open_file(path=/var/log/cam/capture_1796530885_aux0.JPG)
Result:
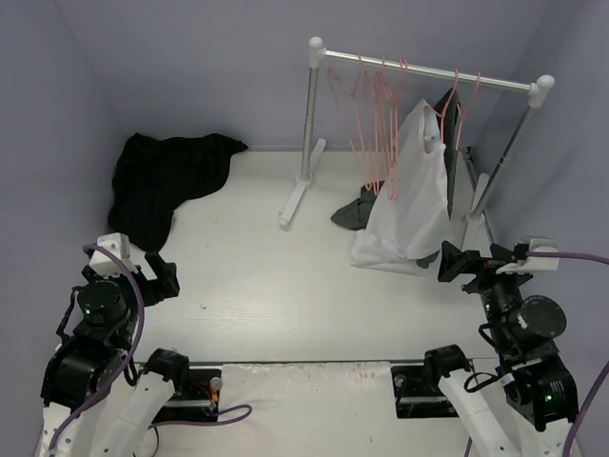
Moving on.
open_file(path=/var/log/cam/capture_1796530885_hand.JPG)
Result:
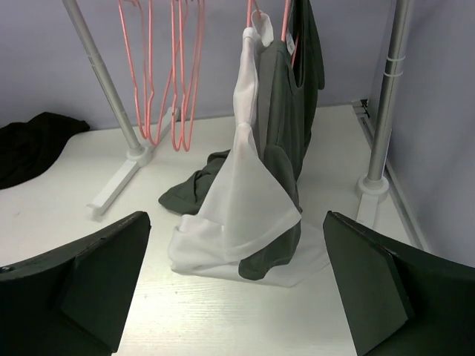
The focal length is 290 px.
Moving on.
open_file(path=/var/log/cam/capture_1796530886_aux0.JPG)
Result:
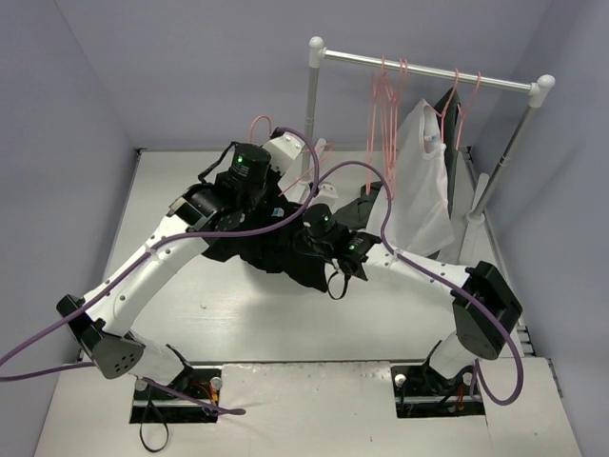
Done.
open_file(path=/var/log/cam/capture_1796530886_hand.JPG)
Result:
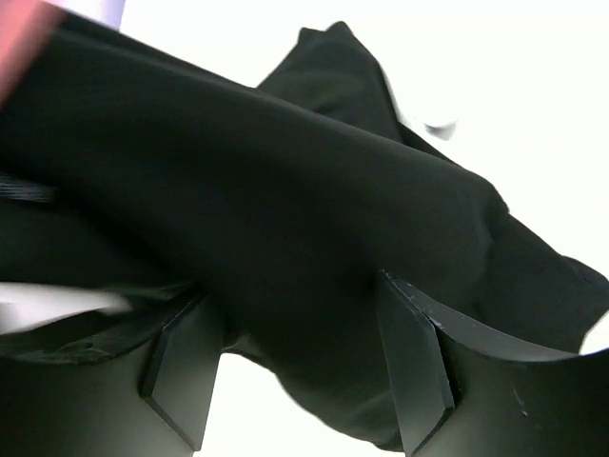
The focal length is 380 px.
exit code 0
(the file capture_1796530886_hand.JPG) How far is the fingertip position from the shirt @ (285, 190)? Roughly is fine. The fingertips are 4 centimetres from the shirt @ (285, 190).
